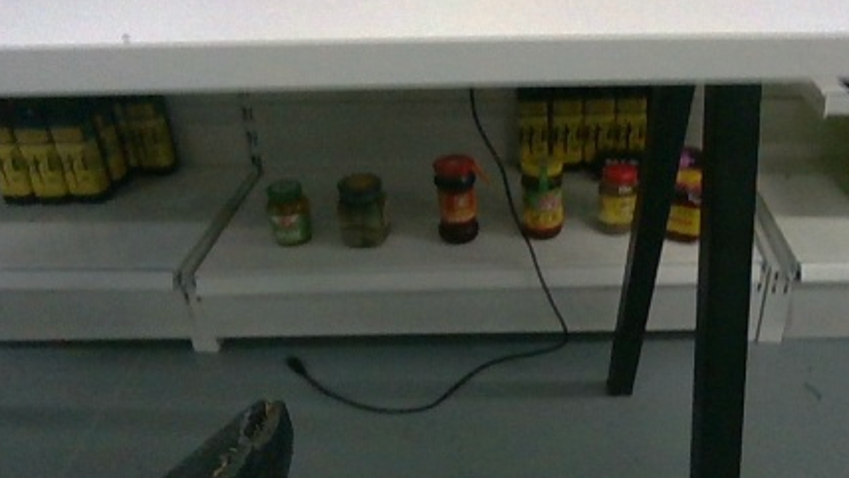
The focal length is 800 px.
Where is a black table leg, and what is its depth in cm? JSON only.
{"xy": [730, 121], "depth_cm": 58.6}
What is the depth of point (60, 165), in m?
1.390
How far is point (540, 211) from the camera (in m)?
1.294
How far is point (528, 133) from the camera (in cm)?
150.8
